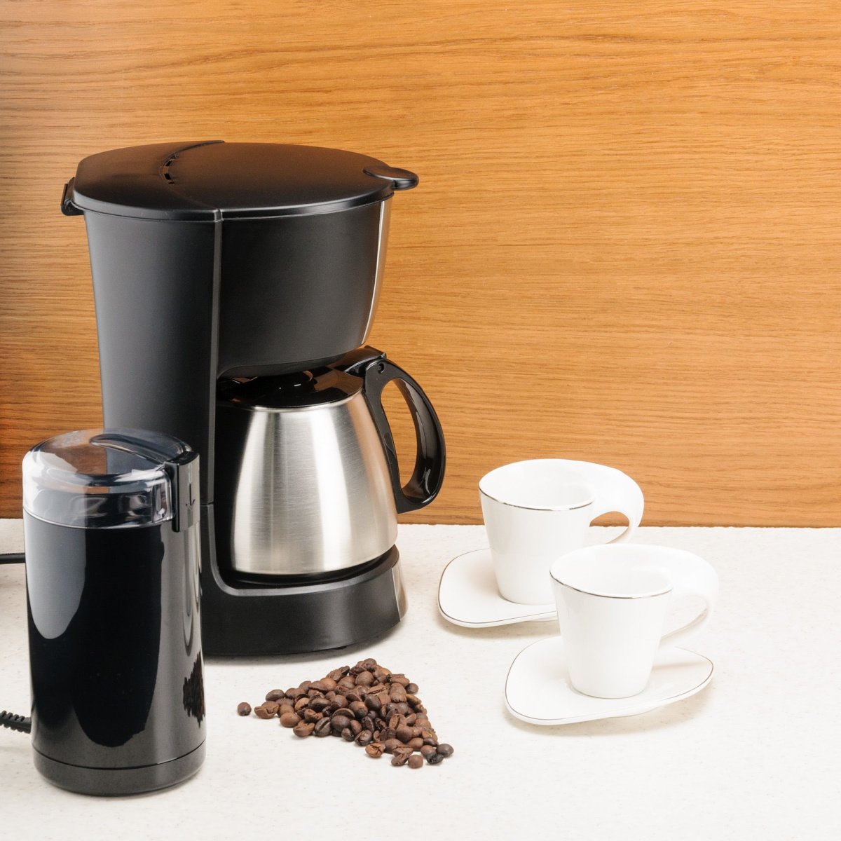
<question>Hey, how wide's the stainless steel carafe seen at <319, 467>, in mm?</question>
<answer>144 millimetres</answer>
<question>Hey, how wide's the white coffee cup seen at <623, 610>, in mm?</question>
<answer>96 millimetres</answer>
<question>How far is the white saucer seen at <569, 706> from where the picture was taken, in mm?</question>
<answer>914 millimetres</answer>
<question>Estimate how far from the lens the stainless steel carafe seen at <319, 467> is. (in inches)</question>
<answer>38.1 inches</answer>
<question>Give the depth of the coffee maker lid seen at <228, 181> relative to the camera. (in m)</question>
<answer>0.921 metres</answer>
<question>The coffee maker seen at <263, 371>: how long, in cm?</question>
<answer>29.9 centimetres</answer>
